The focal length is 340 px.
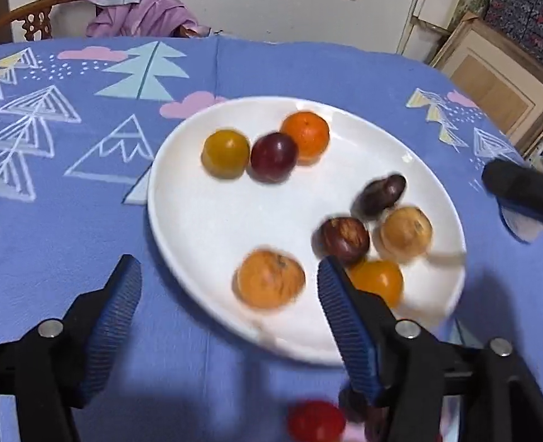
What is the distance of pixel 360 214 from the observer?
0.280 m

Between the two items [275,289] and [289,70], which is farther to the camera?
[289,70]

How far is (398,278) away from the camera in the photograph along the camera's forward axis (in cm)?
21.2

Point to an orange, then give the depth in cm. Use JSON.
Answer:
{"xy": [306, 137], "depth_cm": 29.2}

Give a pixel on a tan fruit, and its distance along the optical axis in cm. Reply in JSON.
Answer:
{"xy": [405, 233], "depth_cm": 24.5}

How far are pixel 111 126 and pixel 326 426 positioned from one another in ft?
1.005

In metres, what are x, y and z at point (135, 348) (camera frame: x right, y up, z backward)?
(-0.079, -0.079, -0.186)

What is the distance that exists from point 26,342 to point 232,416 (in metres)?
0.145

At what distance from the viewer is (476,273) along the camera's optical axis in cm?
29.2

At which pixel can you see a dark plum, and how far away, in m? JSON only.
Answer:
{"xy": [274, 156], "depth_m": 0.270}

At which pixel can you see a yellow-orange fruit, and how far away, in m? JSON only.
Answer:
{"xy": [226, 153], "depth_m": 0.261}

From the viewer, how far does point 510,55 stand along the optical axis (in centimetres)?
99.2

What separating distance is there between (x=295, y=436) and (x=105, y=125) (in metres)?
0.306

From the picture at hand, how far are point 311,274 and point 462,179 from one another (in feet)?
0.881

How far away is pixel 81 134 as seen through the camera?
11.10 inches

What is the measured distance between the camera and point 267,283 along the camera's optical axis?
7.71 inches

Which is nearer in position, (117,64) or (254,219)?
(254,219)

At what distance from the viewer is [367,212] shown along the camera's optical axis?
0.273 metres

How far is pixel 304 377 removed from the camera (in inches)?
7.91

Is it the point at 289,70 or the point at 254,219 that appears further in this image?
the point at 289,70

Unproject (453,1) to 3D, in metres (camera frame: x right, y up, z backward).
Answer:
(0.875, 0.941, -1.164)

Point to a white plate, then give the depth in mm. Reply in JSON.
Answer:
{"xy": [189, 233], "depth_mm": 233}
